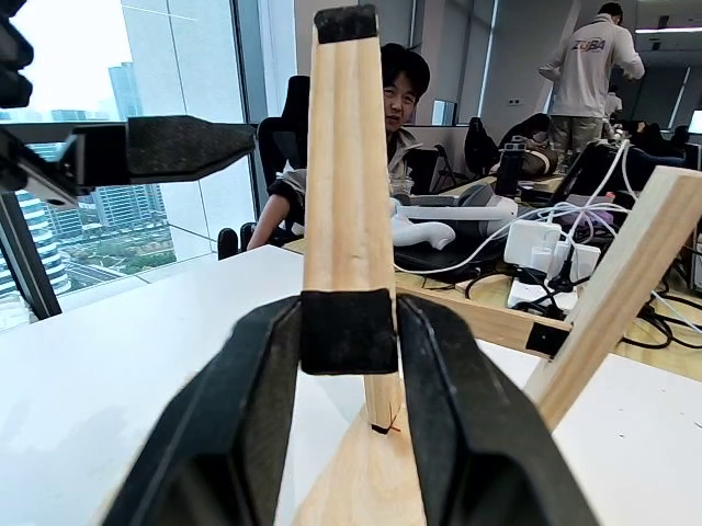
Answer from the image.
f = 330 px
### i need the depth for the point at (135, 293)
514 mm

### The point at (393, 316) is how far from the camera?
100 mm

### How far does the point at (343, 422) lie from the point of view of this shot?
302 mm

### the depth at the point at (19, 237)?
1097 mm

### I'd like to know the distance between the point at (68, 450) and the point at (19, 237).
1236 mm

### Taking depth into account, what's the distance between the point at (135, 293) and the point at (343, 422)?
404 mm

